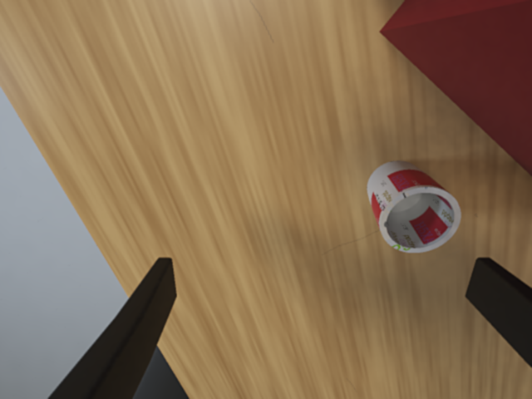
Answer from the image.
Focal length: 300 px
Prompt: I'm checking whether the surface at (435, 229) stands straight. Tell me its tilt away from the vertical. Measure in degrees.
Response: 1

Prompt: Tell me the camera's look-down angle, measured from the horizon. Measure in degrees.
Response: 63

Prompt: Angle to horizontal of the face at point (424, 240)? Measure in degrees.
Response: 89

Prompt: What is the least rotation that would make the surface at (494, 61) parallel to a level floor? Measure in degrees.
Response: 90

